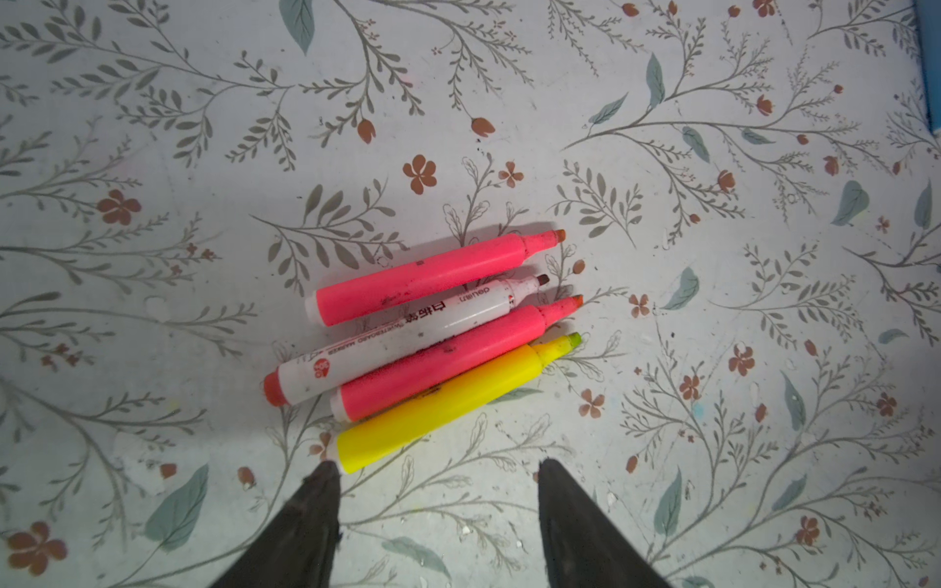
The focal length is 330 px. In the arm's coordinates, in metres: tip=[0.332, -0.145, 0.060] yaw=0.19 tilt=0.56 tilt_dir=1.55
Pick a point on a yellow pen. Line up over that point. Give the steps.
Yellow pen: pixel (439, 405)
Where the gripper would land: (425, 428)
Error right in the picture ≈ 0.006 m
Error up in the picture ≈ 0.008 m
Picture right, in the arm's axes = (cos(yaw), sin(yaw)) = (cos(0.19), sin(0.19)) = (0.982, 0.189)
Picture up, in the arm's axes = (-sin(yaw), cos(yaw)) = (-0.189, 0.982)
Move = error right × picture right + error up × picture up = 0.006 × (0.982, 0.189) + 0.008 × (-0.189, 0.982) = (0.004, 0.009) m
New position = tip + move = (0.332, -0.145) + (0.004, 0.009) = (0.336, -0.136) m
Distance to move = √(0.004² + 0.009²) = 0.010 m
Already lined up (within 0.02 m)? 0.010 < 0.02, so yes
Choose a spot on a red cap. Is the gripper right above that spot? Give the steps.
Red cap: pixel (272, 386)
Where the gripper would land: (425, 428)
Error right in the picture ≈ -0.061 m
Error up in the picture ≈ 0.019 m
Picture right, in the arm's axes = (cos(yaw), sin(yaw)) = (cos(0.19), sin(0.19)) = (0.982, 0.189)
Picture up, in the arm's axes = (-sin(yaw), cos(yaw)) = (-0.189, 0.982)
Move = error right × picture right + error up × picture up = -0.061 × (0.982, 0.189) + 0.019 × (-0.189, 0.982) = (-0.063, 0.007) m
New position = tip + move = (0.332, -0.145) + (-0.063, 0.007) = (0.269, -0.138) m
Distance to move = √((-0.063)² + 0.007²) = 0.063 m
Lined up (within 0.02 m)? 0.063 ≥ 0.02, so no
